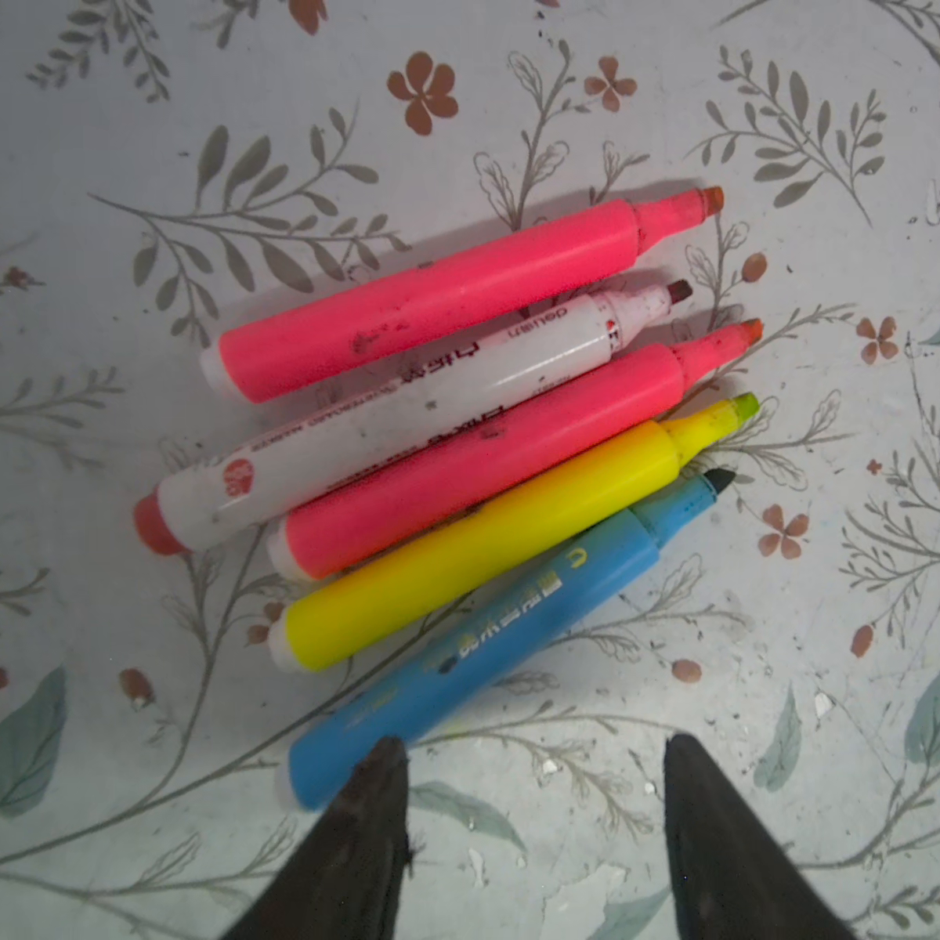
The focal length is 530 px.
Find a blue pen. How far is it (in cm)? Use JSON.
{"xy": [479, 651], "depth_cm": 11.8}
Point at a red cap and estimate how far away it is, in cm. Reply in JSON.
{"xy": [150, 520], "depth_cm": 10.7}
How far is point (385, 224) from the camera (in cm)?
12.6
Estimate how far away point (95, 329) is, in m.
0.119
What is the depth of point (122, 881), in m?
0.123
